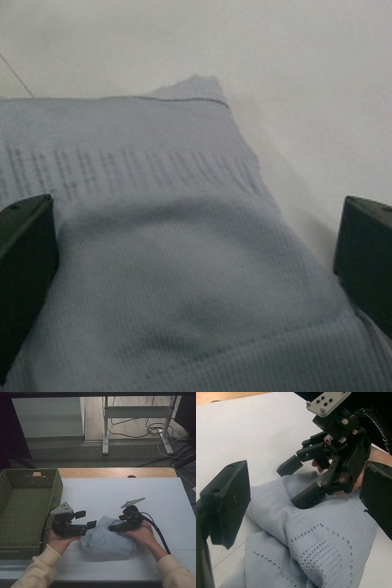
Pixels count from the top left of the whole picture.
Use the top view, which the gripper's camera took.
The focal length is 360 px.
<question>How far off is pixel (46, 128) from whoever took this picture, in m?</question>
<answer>0.119 metres, roughly.</answer>
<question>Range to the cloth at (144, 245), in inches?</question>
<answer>That's 3.8 inches.</answer>
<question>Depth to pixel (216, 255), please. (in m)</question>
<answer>0.094 metres or so.</answer>
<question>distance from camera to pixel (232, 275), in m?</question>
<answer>I'd estimate 0.092 metres.</answer>
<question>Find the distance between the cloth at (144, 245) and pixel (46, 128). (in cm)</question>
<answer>Straight line: 5.8 centimetres.</answer>
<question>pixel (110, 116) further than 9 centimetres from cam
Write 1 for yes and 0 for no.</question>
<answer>1</answer>
